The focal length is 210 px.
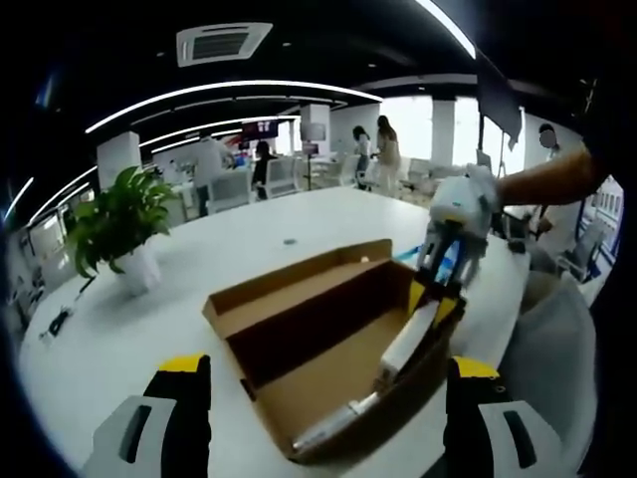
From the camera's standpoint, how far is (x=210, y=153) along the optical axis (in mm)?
2017

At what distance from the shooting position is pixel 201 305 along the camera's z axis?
0.39 m

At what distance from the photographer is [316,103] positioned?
460.0cm

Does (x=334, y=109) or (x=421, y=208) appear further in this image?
(x=334, y=109)

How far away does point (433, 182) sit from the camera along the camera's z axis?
3822mm

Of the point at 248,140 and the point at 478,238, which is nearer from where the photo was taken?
the point at 478,238

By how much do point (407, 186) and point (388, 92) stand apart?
8.314 feet

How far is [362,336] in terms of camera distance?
0.32 metres

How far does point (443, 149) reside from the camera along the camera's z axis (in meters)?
3.60

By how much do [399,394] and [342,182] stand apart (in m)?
3.44

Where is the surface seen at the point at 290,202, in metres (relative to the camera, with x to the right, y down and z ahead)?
(-0.201, -0.301, 1.037)

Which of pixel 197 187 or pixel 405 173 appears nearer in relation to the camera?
pixel 197 187

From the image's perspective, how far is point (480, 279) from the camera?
1.441 ft

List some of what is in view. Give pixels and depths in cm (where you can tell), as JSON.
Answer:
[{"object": "tube", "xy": [408, 344], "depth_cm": 22.9}, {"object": "box lid", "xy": [300, 282]}, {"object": "potted green plant", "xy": [114, 224]}, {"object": "white table", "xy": [149, 319]}]

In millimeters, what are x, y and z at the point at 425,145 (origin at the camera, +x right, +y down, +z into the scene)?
(2161, -2604, 3878)

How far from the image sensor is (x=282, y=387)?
243mm

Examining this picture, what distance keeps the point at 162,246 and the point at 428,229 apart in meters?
0.90

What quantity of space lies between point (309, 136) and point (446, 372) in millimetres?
3717
